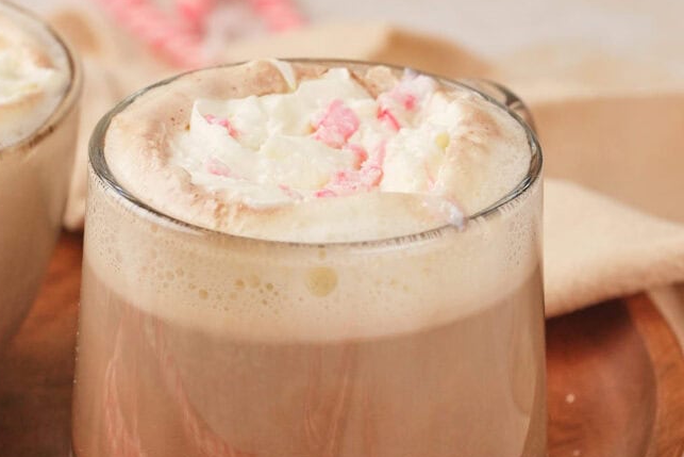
Between the whipped cream swirl at (315, 151) and the peppermint mocha drink at (313, 336), the distance is four centimetres.
From the viewpoint of this photo, the peppermint mocha drink at (313, 336) is forty-two centimetres away.
The z-distance from the camera to the point at (632, 357) is fifty-three centimetres.
The point at (445, 411) and the point at (576, 141) differ in depth, and the closer of them is the point at (445, 411).
The photo places the whipped cream swirl at (315, 151) at a depth of forty-four centimetres.
The estimated distance from the point at (500, 354) to the point at (576, 141) is twenty-one centimetres.
The distance between the lens and the point at (500, 354) is forty-four centimetres.
